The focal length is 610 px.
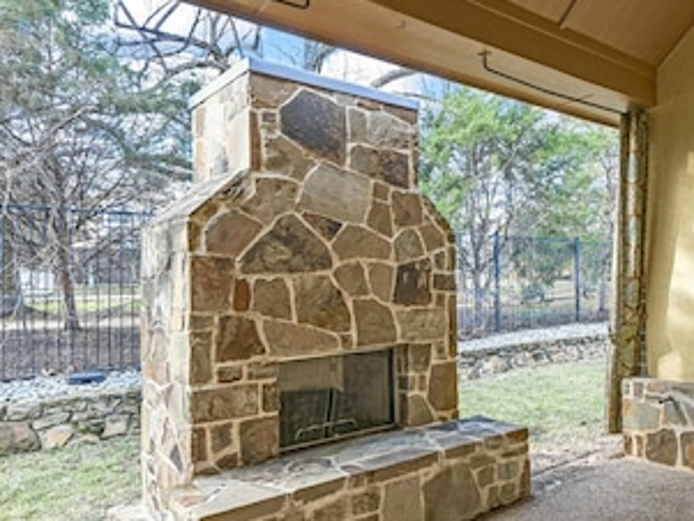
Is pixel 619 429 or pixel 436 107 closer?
pixel 619 429

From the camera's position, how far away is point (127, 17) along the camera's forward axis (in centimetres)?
741

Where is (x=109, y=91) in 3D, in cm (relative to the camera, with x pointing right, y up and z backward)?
(-228, 171, -696)

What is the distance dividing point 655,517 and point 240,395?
88.0 inches

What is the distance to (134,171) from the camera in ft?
23.2

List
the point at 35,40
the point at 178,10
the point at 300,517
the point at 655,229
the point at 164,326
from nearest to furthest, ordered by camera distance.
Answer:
the point at 300,517 → the point at 164,326 → the point at 655,229 → the point at 35,40 → the point at 178,10

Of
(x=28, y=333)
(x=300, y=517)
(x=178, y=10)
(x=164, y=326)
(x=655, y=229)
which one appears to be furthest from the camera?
(x=178, y=10)

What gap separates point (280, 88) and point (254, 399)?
152cm

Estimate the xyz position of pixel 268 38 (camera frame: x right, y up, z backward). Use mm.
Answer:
(-922, 2972, -8702)

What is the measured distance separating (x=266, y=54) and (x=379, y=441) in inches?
260

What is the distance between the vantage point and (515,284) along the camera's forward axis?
25.3 ft

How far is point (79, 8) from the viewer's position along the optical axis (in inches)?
268

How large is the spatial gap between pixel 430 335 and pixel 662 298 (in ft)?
6.21

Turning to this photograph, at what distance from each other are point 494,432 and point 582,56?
7.96ft

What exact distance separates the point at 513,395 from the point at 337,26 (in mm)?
4070

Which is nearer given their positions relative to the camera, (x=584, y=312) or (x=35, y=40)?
(x=35, y=40)

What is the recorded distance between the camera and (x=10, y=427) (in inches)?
181

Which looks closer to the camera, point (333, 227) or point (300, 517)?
point (300, 517)

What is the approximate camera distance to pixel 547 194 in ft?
29.4

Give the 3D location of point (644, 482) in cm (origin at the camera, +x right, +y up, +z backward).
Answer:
(186, -140, -344)

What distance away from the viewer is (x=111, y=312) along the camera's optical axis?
18.8 feet

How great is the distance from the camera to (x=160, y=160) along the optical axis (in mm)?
7139

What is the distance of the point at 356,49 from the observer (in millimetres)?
3475
